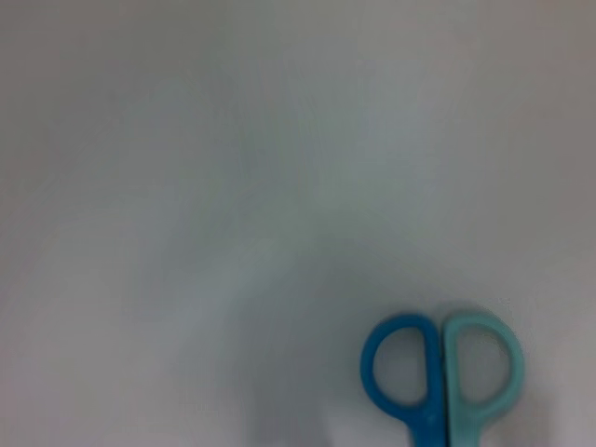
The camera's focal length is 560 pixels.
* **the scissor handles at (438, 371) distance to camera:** 7.2 inches
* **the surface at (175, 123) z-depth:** 7.7 inches
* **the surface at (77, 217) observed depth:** 7.7 inches
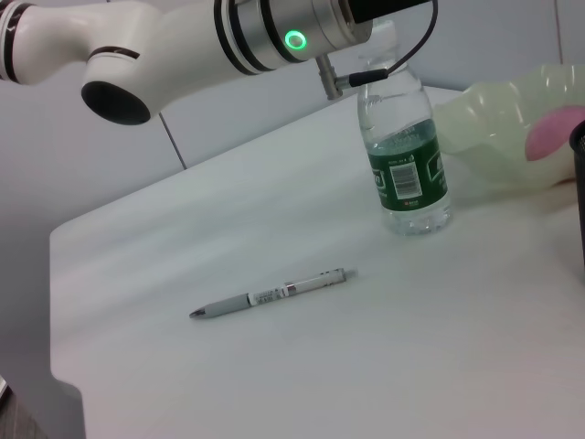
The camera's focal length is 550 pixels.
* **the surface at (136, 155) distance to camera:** 33.3 inches
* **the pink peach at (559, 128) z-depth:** 18.6 inches
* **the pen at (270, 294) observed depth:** 18.3 inches
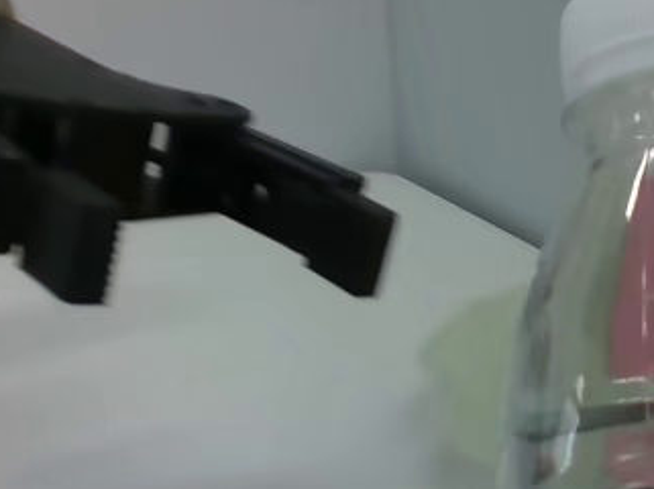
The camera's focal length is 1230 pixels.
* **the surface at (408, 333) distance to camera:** 26.3 inches
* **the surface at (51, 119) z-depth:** 11.5 inches
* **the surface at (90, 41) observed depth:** 32.6 inches
